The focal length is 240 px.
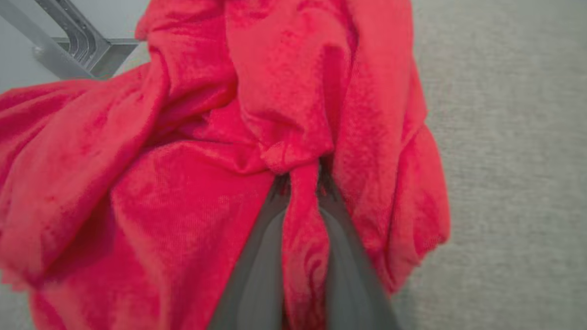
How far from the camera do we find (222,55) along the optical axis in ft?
0.370

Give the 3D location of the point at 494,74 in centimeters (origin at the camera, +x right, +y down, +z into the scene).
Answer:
(10.4, -4.7, 11.7)

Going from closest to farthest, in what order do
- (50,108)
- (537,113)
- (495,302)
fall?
(495,302)
(537,113)
(50,108)

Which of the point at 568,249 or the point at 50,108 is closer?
the point at 568,249

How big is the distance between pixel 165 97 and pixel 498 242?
147mm

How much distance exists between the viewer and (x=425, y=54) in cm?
12.9

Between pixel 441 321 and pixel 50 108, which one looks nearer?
pixel 441 321

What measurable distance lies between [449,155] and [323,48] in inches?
2.78

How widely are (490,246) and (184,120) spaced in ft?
0.449

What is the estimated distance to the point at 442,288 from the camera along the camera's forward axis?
84mm

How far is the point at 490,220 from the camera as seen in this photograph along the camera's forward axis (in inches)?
3.53

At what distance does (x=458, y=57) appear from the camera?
0.125 metres

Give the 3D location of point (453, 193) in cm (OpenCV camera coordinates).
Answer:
(6.5, 1.1, 9.6)

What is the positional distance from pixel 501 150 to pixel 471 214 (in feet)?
0.111

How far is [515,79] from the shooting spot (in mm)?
113

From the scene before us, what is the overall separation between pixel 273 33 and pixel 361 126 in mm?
54

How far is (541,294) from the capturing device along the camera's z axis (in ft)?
0.256

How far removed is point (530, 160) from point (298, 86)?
10.2 centimetres

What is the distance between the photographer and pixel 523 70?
11.5 centimetres

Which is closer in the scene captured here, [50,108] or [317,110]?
[317,110]

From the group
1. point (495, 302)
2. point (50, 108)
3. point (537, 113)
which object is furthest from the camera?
point (50, 108)

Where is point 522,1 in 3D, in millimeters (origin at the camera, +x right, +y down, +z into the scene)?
(153, -108, 142)

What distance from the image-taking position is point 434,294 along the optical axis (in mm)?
84
